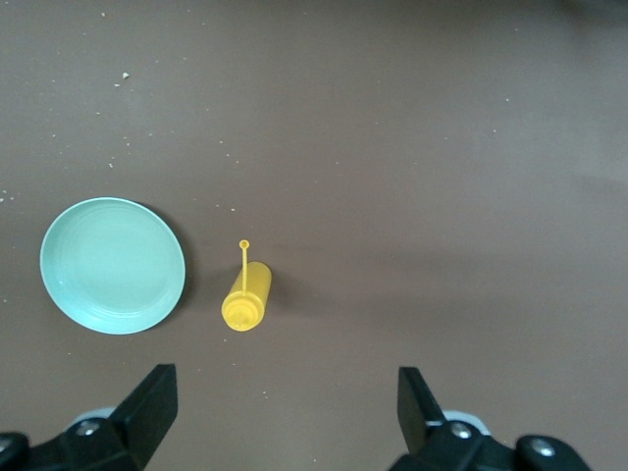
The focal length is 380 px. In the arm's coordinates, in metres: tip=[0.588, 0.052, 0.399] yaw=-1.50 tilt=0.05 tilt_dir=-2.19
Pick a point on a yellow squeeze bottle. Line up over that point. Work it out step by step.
Yellow squeeze bottle: pixel (245, 301)
Going straight down, the gripper lands at: (295, 237)
Gap right in the image ≈ -0.055 m
Gap up in the image ≈ -0.048 m
Image right, in the arm's axes = (cos(yaw), sin(yaw)) = (cos(-1.50), sin(-1.50)) = (0.071, -0.997)
Image up, in the arm's axes = (-sin(yaw), cos(yaw)) = (0.997, 0.071)
Move = gap right · image right + gap up · image up = -0.055 · (0.071, -0.997) + (-0.048) · (0.997, 0.071) = (-0.052, 0.051) m
New position = tip + move = (0.588, 0.052) + (-0.052, 0.051) = (0.536, 0.103) m
Length of the move = √((-0.052)² + 0.051²) = 0.073 m
Already lined up (within 0.02 m)? 0.073 ≥ 0.02, so no
